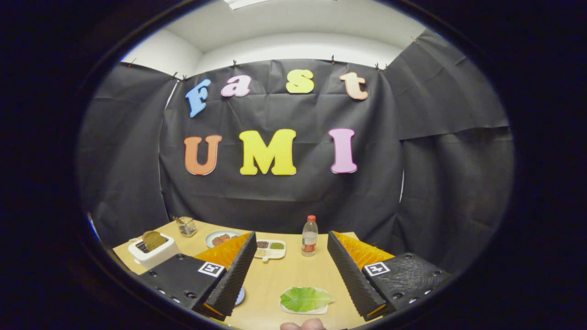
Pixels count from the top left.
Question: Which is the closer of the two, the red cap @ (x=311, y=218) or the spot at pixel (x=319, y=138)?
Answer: red cap @ (x=311, y=218)

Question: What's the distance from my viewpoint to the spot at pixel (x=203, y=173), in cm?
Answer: 85.7

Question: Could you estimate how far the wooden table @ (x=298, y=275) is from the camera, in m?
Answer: 0.395

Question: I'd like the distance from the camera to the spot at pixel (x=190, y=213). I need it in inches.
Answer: 33.5

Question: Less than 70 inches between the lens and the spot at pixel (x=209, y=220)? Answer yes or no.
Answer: Yes.

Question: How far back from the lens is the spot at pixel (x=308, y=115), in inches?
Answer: 33.2

